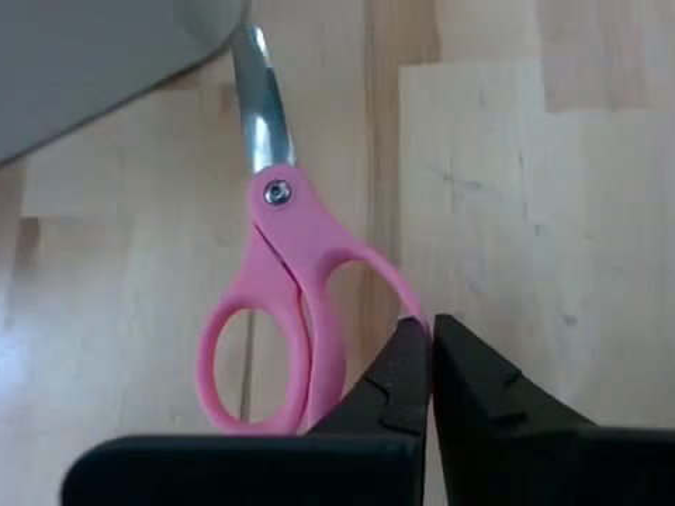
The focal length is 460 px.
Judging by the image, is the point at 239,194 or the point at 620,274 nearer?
the point at 620,274

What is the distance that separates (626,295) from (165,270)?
0.134m

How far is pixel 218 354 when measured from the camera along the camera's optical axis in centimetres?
13.7

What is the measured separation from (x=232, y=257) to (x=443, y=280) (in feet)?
0.210

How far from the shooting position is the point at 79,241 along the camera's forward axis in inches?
6.19

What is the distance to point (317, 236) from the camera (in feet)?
0.383

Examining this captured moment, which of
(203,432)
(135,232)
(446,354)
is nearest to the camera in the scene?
(446,354)

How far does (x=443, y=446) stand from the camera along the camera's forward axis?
8.2 cm

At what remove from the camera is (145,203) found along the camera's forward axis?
0.155m

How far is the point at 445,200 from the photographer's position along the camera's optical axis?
0.131 m

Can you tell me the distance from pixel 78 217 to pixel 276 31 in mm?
91

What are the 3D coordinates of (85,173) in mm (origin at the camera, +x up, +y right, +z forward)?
(27, -85, 163)

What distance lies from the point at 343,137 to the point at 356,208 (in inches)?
0.95

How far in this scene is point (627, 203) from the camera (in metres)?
0.118

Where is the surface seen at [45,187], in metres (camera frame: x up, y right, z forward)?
(0.022, -0.100, 0.165)

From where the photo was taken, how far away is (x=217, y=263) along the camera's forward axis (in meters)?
0.144

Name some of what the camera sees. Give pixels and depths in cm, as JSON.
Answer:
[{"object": "pink scissors", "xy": [283, 304], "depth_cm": 11.7}]

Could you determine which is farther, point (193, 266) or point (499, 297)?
point (193, 266)
